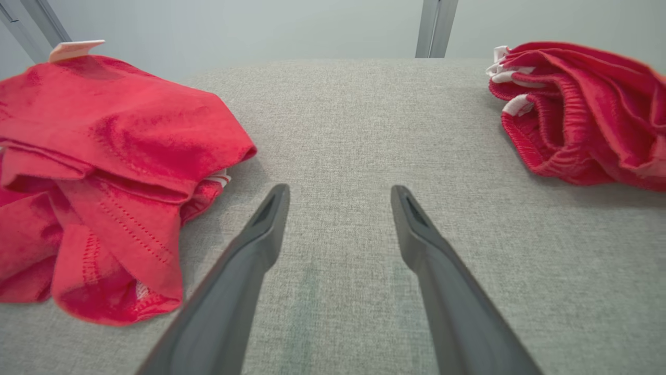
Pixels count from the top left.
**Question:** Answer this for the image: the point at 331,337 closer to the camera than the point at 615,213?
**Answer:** Yes

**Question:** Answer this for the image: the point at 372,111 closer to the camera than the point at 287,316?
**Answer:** No

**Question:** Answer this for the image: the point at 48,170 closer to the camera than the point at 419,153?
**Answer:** Yes

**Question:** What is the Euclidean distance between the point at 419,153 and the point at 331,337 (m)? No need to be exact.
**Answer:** 0.14

